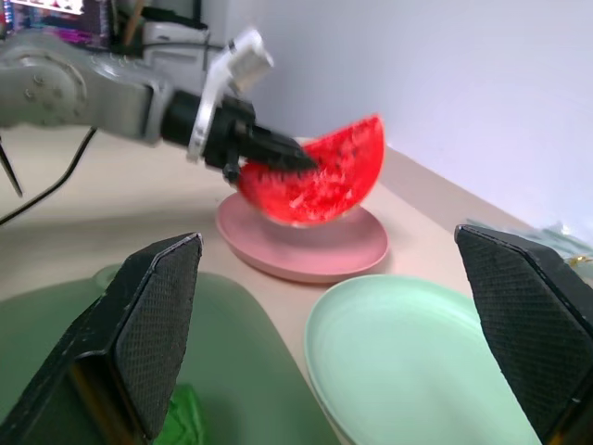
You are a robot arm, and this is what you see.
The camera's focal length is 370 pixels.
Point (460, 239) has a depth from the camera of 9.9 centimeters.
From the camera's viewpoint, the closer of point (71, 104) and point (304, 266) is point (71, 104).
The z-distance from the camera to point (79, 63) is 26.0 centimeters.
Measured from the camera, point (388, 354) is 28.5 centimeters away.
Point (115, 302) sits 6.4 centimeters from the camera.
